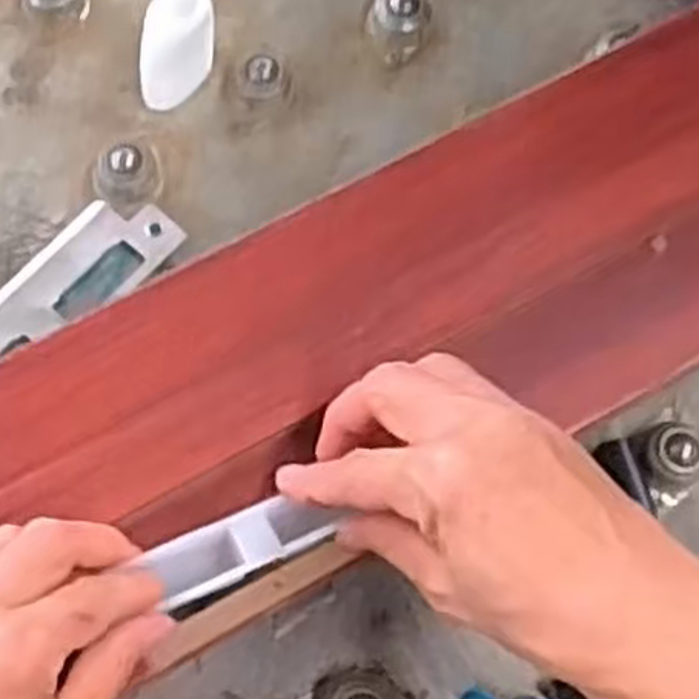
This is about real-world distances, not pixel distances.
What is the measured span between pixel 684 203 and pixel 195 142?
8.15 inches

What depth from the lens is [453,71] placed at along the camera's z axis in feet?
1.735

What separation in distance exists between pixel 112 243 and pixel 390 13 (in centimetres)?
16.8

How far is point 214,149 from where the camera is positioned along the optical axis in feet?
1.643

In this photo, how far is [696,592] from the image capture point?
12.67 inches

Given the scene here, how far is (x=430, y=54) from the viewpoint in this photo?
1.741 ft

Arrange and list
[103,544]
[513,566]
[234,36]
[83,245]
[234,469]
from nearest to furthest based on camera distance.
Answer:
1. [513,566]
2. [103,544]
3. [234,469]
4. [83,245]
5. [234,36]

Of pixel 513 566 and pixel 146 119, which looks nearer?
pixel 513 566

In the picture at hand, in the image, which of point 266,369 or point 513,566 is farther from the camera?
point 266,369

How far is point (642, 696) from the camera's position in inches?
12.11

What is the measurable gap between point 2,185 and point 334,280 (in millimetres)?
163

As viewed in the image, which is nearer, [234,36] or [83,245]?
[83,245]

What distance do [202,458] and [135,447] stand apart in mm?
25

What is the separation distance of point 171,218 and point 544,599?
0.243m

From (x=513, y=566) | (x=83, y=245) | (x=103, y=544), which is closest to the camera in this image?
(x=513, y=566)

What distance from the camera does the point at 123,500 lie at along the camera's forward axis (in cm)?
38.5

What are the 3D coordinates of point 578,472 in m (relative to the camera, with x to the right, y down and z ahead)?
(0.067, 0.037, 0.337)

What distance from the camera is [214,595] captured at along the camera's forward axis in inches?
15.06

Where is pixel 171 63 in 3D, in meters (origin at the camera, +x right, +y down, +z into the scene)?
(-0.077, -0.123, 0.478)

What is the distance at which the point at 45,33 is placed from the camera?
50.9 cm

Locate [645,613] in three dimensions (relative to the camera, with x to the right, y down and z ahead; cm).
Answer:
(8.1, 7.3, 31.4)

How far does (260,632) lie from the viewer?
42.8 centimetres
